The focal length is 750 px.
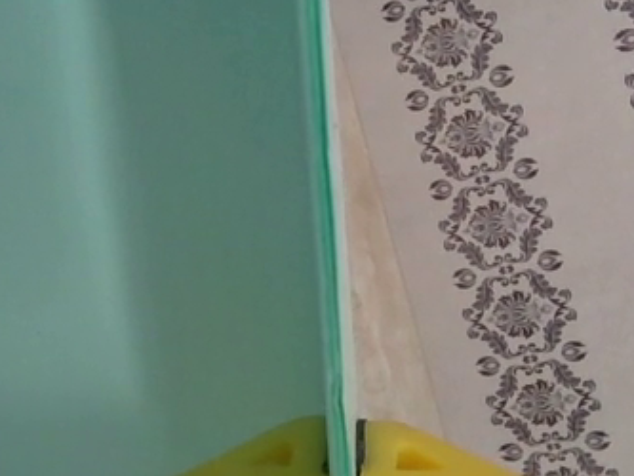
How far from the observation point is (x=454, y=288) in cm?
49.2

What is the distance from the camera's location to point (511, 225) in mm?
472

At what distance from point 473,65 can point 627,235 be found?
0.14m

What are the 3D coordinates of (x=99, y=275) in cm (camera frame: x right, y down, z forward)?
(-5.2, 0.9, 18.2)

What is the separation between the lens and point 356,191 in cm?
46.0

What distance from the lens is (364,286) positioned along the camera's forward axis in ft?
1.43

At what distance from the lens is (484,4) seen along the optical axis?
453mm

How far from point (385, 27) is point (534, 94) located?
104mm

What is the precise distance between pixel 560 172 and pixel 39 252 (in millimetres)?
353

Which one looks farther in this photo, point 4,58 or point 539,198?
point 539,198

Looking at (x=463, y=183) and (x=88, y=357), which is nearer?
(x=88, y=357)

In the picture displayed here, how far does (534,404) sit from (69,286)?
376mm

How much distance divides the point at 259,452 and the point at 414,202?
1.365ft

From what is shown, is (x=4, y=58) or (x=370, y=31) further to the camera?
(x=370, y=31)

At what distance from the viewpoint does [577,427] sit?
0.48 meters

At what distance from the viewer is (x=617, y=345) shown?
0.46 m

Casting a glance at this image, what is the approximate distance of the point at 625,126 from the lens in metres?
0.44

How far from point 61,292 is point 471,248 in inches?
13.41

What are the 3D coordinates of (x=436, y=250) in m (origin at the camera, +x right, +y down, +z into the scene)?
(0.079, 0.008, 0.491)

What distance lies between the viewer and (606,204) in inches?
17.71

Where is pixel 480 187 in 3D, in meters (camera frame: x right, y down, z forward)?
(0.105, -0.033, 0.474)
